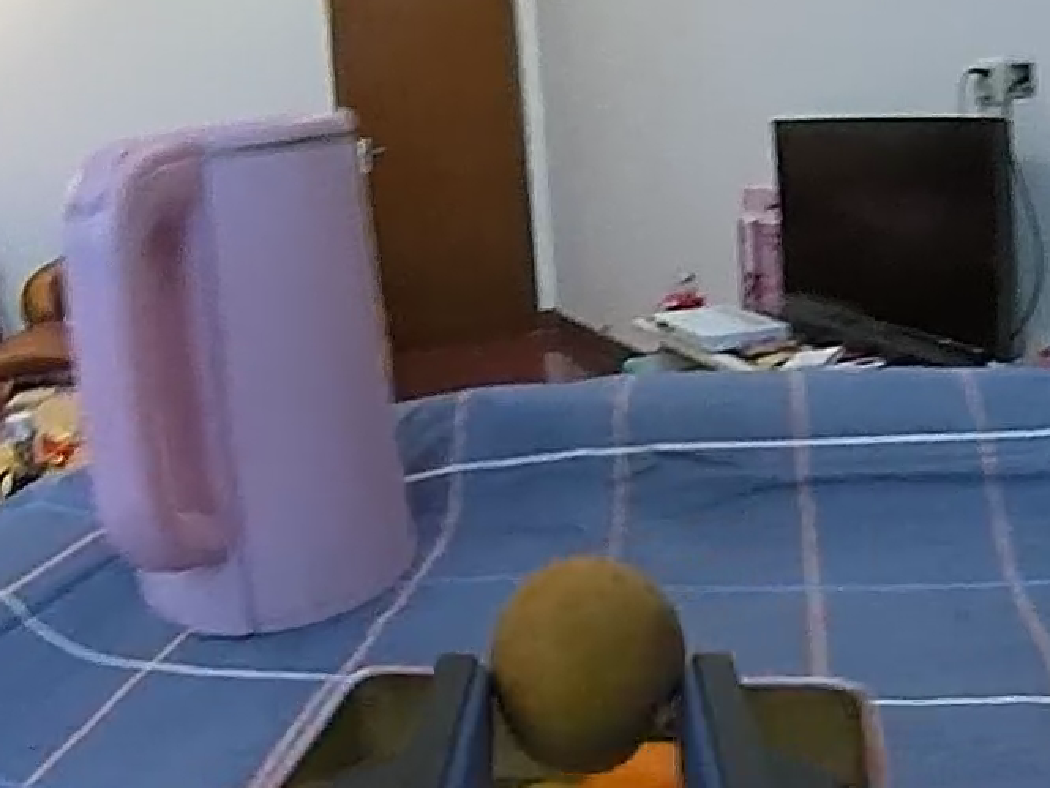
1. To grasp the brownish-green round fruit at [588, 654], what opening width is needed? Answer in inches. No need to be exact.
roughly 1 inch
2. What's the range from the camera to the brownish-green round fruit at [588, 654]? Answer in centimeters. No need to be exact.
Estimated at 11 centimeters.
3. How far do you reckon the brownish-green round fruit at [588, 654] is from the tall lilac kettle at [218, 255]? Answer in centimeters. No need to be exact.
They're about 29 centimeters apart.
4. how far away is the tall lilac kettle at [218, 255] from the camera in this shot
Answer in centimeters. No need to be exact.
Roughly 35 centimeters.
